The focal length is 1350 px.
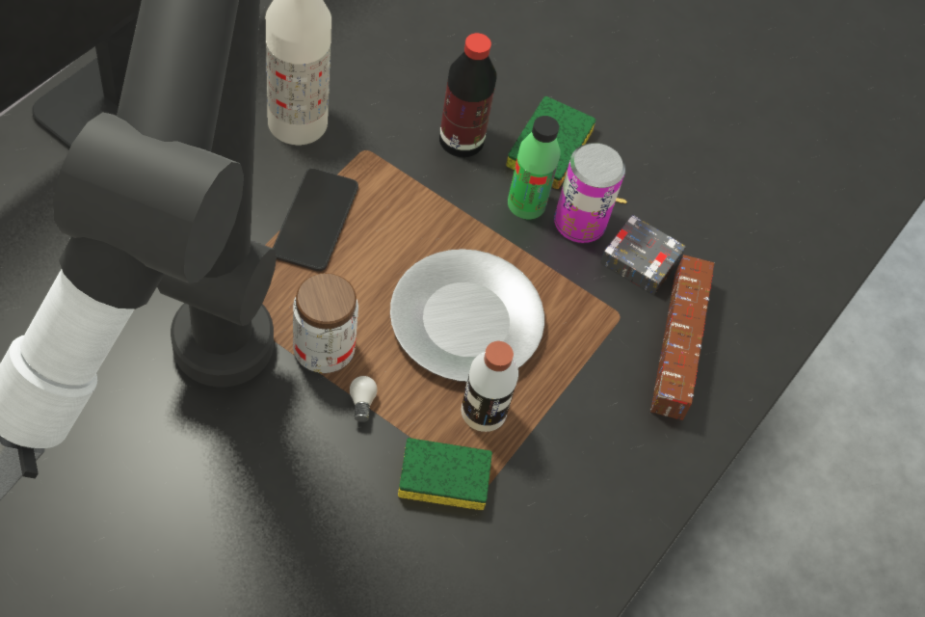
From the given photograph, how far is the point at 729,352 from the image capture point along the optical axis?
1.606 m

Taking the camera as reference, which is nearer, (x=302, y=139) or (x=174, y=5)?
(x=174, y=5)

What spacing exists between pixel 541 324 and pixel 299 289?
298 mm

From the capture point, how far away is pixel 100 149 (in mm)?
864

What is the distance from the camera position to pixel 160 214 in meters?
0.855

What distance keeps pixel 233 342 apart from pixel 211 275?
0.439ft

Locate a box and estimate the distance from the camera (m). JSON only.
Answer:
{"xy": [643, 254], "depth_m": 1.634}

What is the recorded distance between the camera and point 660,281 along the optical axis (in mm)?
1617

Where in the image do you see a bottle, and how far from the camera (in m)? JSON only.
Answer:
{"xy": [535, 170], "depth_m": 1.594}

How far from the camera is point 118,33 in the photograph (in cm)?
159.7

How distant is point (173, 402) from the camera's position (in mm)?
1490

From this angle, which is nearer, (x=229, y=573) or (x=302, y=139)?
(x=229, y=573)

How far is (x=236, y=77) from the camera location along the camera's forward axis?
115.6 centimetres

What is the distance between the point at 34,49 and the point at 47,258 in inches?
9.67

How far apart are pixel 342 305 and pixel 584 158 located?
0.347 meters

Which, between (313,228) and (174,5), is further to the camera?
(313,228)

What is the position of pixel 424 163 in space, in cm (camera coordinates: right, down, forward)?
(-4.8, -18.4, 170.5)

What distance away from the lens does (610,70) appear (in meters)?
1.824

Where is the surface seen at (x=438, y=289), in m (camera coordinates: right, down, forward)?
(-0.028, -0.022, 1.602)
